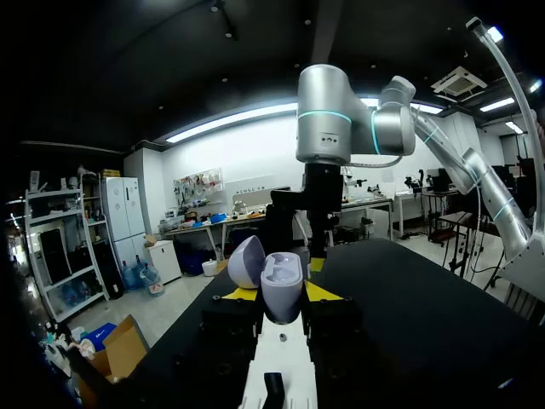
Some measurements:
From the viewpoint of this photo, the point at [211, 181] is 3.2 m away.
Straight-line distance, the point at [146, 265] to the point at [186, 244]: 1.2 m.
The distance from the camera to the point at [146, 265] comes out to 1.8 m.
